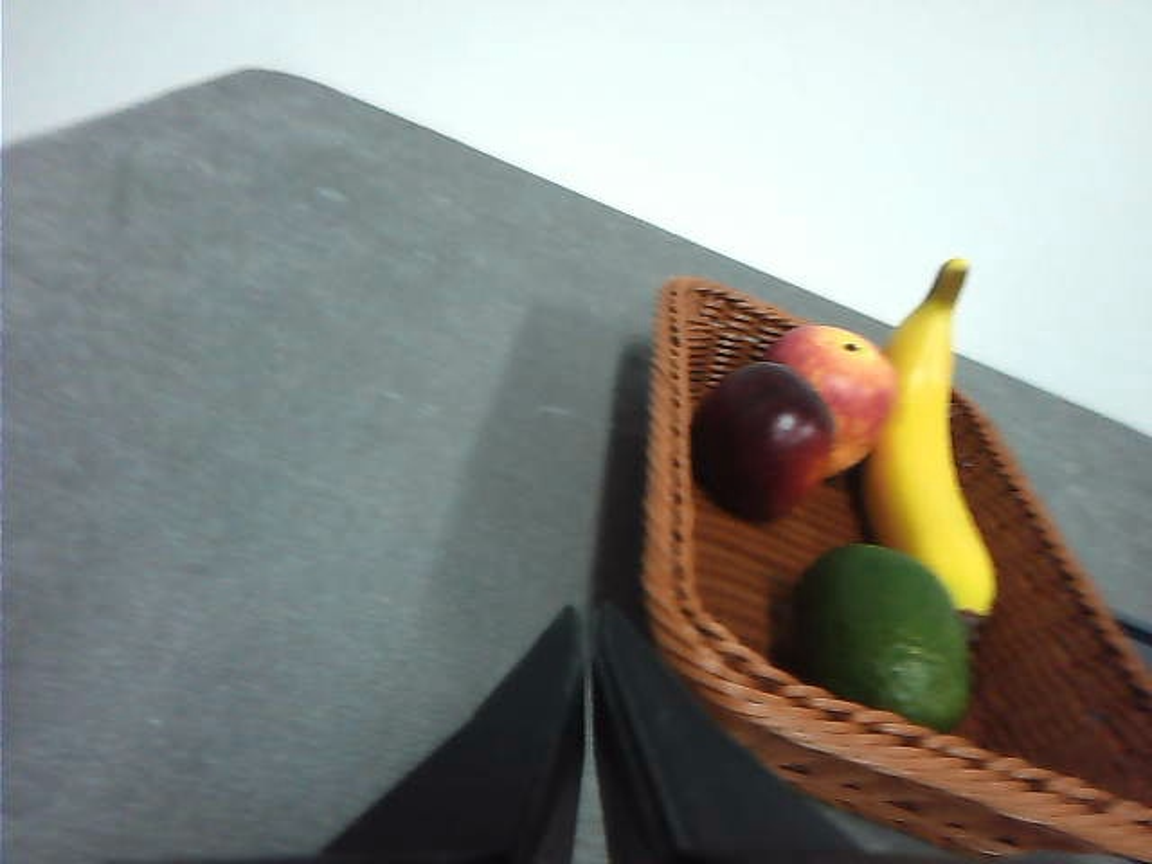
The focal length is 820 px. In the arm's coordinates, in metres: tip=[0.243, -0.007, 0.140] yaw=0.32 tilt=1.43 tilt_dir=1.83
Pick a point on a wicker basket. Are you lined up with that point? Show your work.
Wicker basket: at (702, 650)
Spot straight below the gripper: below the picture
Gap right in the picture ≈ 0.054 m
Gap up in the picture ≈ 0.068 m
Picture right, in the arm's axes = (cos(yaw), sin(yaw)) = (cos(0.32), sin(0.32)) = (0.949, 0.315)
Picture up, in the arm's axes = (-sin(yaw), cos(yaw)) = (-0.315, 0.949)
Move = gap right * picture right + gap up * picture up = 0.054 * (0.949, 0.315) + 0.068 * (-0.315, 0.949) = (0.030, 0.082) m
Goal = tip + move = (0.243, -0.007) + (0.030, 0.082) = (0.273, 0.075) m
Distance to move = sqrt(0.030^2 + 0.082^2) = 0.087 m
Lined up (within 0.02 m)? 0.087 >= 0.02, so no
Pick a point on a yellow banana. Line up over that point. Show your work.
Yellow banana: at (922, 459)
Spot straight below the gripper: below the picture
Gap right in the picture ≈ 0.191 m
Gap up in the picture ≈ 0.242 m
Picture right, in the arm's axes = (cos(yaw), sin(yaw)) = (cos(0.32), sin(0.32)) = (0.949, 0.315)
Picture up, in the arm's axes = (-sin(yaw), cos(yaw)) = (-0.315, 0.949)
Move = gap right * picture right + gap up * picture up = 0.191 * (0.949, 0.315) + 0.242 * (-0.315, 0.949) = (0.105, 0.290) m
Goal = tip + move = (0.243, -0.007) + (0.105, 0.290) = (0.348, 0.283) m
Distance to move = sqrt(0.105^2 + 0.290^2) = 0.308 m
Lined up before the move (within 0.02 m)? 0.308 >= 0.02, so no
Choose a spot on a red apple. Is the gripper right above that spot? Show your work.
Red apple: at (841, 386)
Spot straight below the gripper: below the picture
Gap right in the picture ≈ 0.141 m
Gap up in the picture ≈ 0.254 m
Picture right, in the arm's axes = (cos(yaw), sin(yaw)) = (cos(0.32), sin(0.32)) = (0.949, 0.315)
Picture up, in the arm's axes = (-sin(yaw), cos(yaw)) = (-0.315, 0.949)
Move = gap right * picture right + gap up * picture up = 0.141 * (0.949, 0.315) + 0.254 * (-0.315, 0.949) = (0.054, 0.285) m
Goal = tip + move = (0.243, -0.007) + (0.054, 0.285) = (0.297, 0.278) m
Distance to move = sqrt(0.054^2 + 0.285^2) = 0.290 m
Lined up (within 0.02 m)? 0.290 >= 0.02, so no
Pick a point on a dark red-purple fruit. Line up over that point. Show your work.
Dark red-purple fruit: at (760, 438)
Spot straight below the gripper: below the picture
Gap right in the picture ≈ 0.098 m
Gap up in the picture ≈ 0.206 m
Picture right, in the arm's axes = (cos(yaw), sin(yaw)) = (cos(0.32), sin(0.32)) = (0.949, 0.315)
Picture up, in the arm's axes = (-sin(yaw), cos(yaw)) = (-0.315, 0.949)
Move = gap right * picture right + gap up * picture up = 0.098 * (0.949, 0.315) + 0.206 * (-0.315, 0.949) = (0.028, 0.226) m
Goal = tip + move = (0.243, -0.007) + (0.028, 0.226) = (0.271, 0.219) m
Distance to move = sqrt(0.028^2 + 0.226^2) = 0.228 m
Lined up before the move (within 0.02 m)? 0.228 >= 0.02, so no
